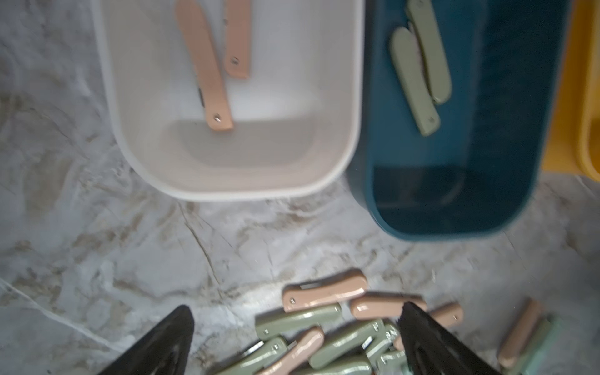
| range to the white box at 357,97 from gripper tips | 0.133 metres. |
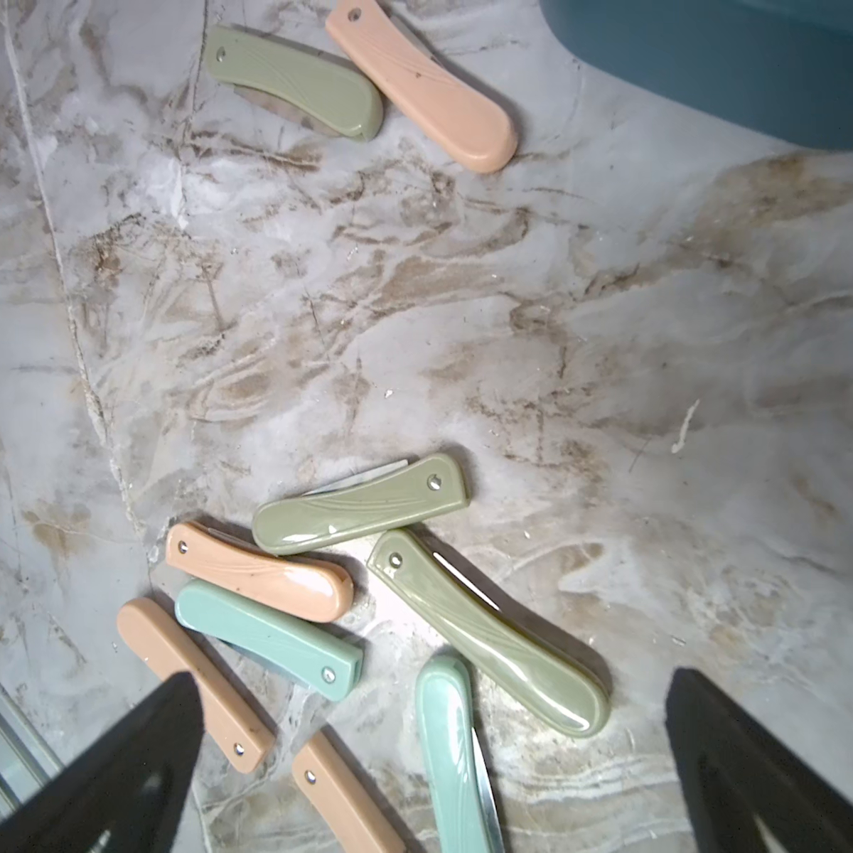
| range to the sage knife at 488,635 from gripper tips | 0.082 metres. |
